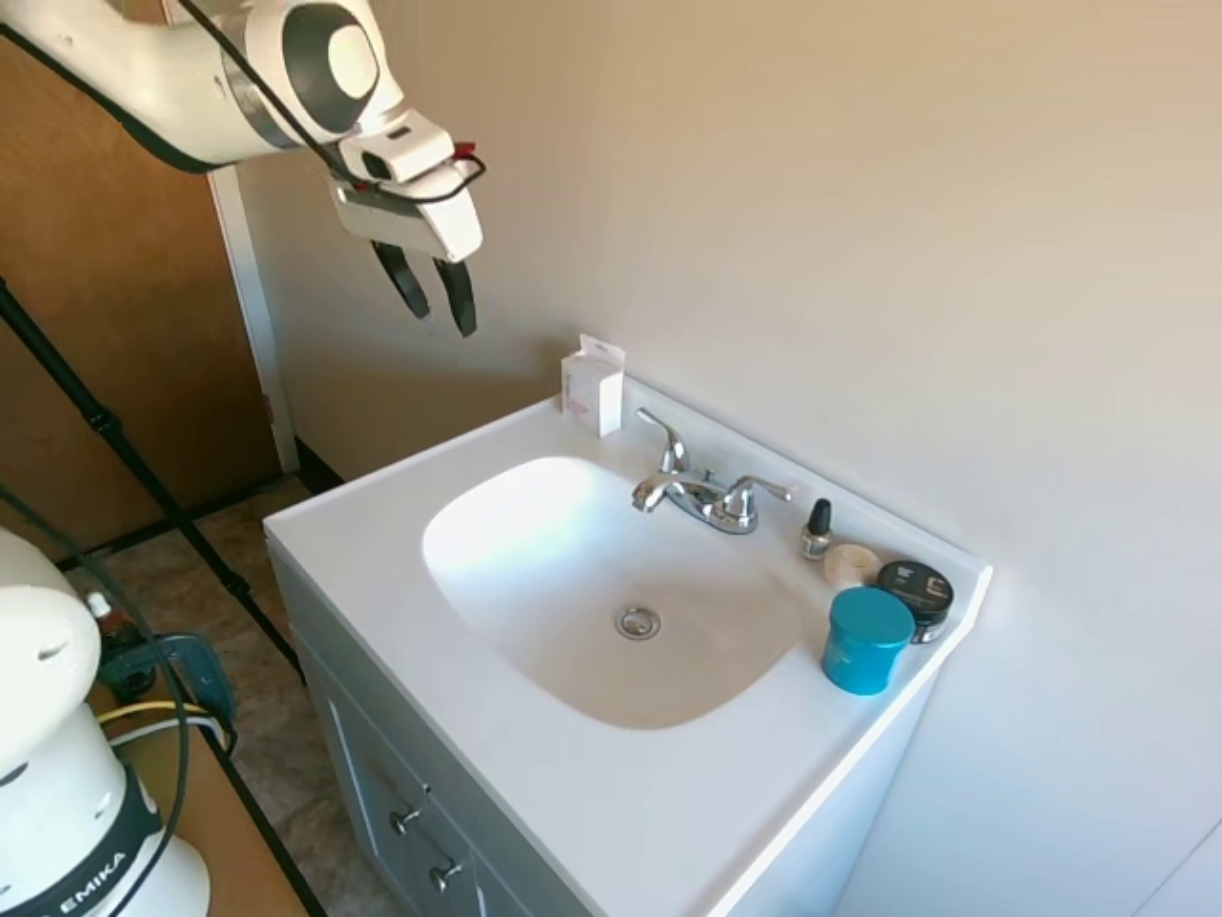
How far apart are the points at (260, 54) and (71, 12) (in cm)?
10.6
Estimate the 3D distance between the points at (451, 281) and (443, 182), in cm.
10.4
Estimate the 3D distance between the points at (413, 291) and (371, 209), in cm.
10.8
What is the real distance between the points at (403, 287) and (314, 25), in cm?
30.0
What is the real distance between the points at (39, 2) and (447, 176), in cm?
28.6
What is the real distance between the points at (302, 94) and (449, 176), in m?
0.144
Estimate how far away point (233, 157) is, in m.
0.574
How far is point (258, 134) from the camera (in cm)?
54.8
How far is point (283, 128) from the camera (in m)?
0.543
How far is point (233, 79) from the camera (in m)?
0.519
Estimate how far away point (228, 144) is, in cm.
55.6
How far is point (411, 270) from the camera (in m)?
0.795
